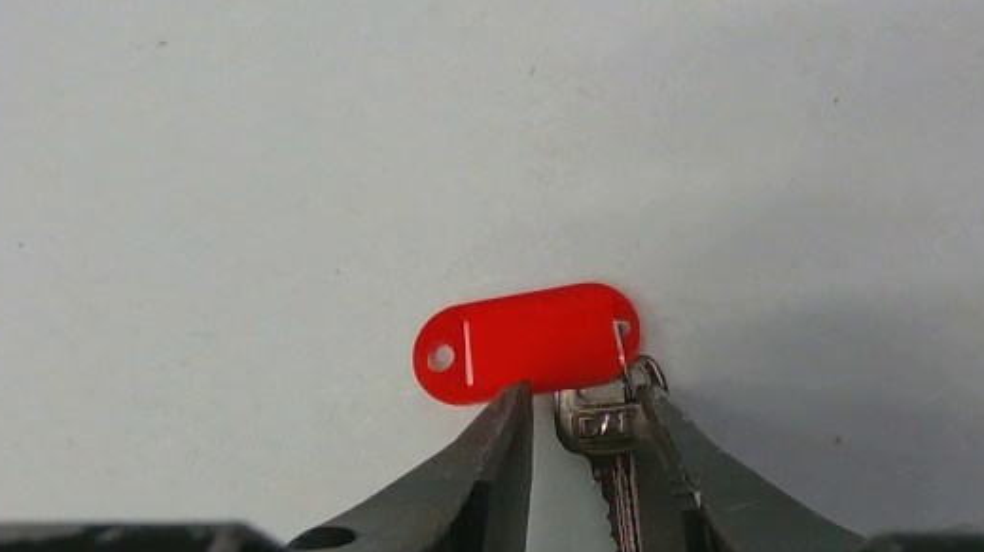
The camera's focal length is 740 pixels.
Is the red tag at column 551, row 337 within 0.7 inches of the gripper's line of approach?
yes
